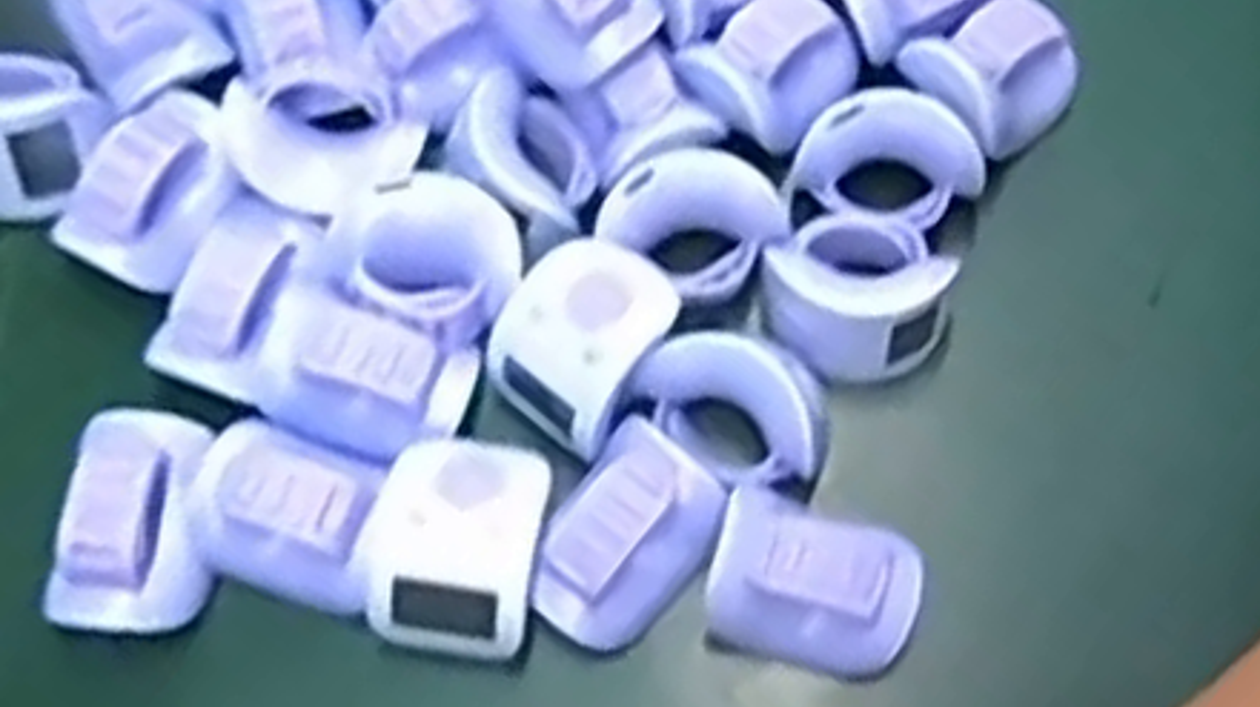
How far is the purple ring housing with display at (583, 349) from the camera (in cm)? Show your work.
Opposite edges: (638, 253), (535, 426)
Actual size ~ 4.1 cm
Apparent size = sqrt((638 - 535)**2 + (426 - 253)**2) = 201 px
Focal length ~ 1660 px
Distance from the camera = focal length * actual size / apparent size = 1660 * 4.1 / 201 = 33.9 cm
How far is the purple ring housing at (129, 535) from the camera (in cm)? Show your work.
Opposite edges: (127, 409), (127, 635)
Actual size ~ 4.4 cm
Apparent size = 635 - 409 = 226 px
Distance from the camera = focal length * actual size / apparent size = 1660 * 4.4 / 226 = 32.3 cm
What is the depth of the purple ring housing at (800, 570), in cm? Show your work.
Opposite edges: (712, 557), (917, 618)
Actual size ~ 4.1 cm
Apparent size = sqrt((917 - 712)**2 + (618 - 557)**2) = 214 px
Distance from the camera = focal length * actual size / apparent size = 1660 * 4.1 / 214 = 31.8 cm
